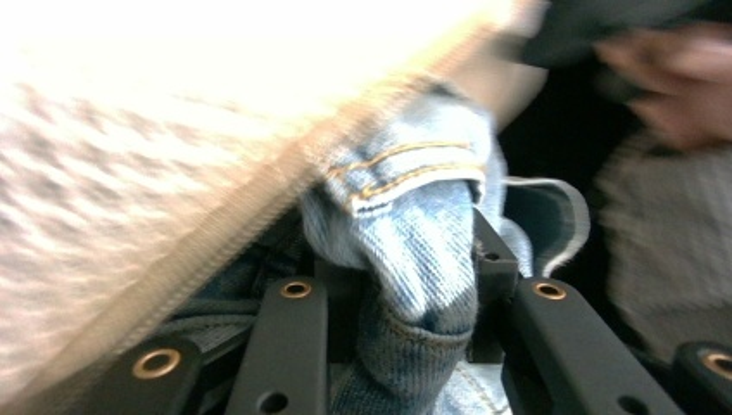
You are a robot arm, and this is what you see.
what depth is the surface at (x=461, y=180) at Answer: About 76 millimeters
camera to the surface at (x=451, y=320) distance pls Answer: About 68 millimeters
Estimate the true distance between the surface at (x=385, y=279) and the surface at (x=461, y=180). Answer: About 26 millimeters
Could you estimate how far the surface at (x=385, y=173) is from the camera? Answer: About 71 millimeters
